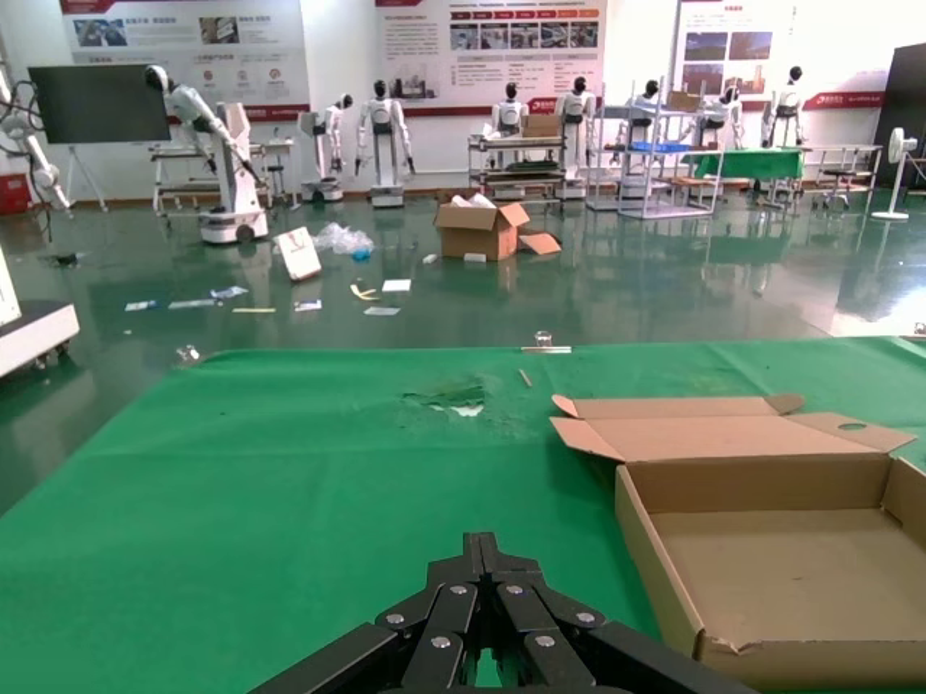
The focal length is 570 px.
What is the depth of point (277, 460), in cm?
55.1
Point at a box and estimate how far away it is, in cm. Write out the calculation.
Pixel: (470, 230)
Edges: (440, 233), (517, 231)
Size in pixels = √((517 − 440)² + (233 − 231)²) = 77 px
Physical size ≈ 55.0 cm
Depth = focal length × physical size ÷ size in pixels = 570 × 55.0 ÷ 77 = 407.1 cm
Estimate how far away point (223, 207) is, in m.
4.633
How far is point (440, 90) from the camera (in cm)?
544.4
